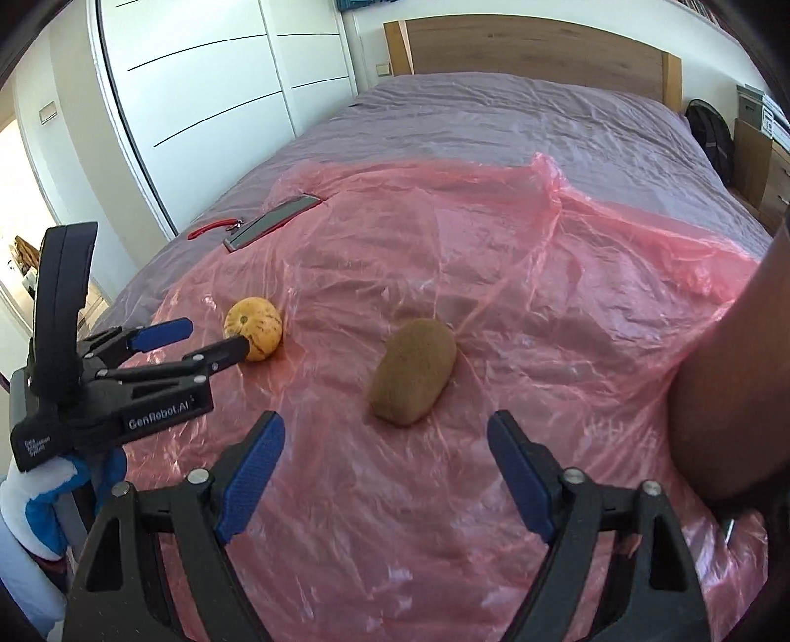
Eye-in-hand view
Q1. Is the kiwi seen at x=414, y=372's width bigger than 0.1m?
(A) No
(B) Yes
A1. A

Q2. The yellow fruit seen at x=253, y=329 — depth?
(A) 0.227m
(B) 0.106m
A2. A

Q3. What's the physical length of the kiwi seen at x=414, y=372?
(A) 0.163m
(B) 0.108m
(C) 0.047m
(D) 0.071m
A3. D

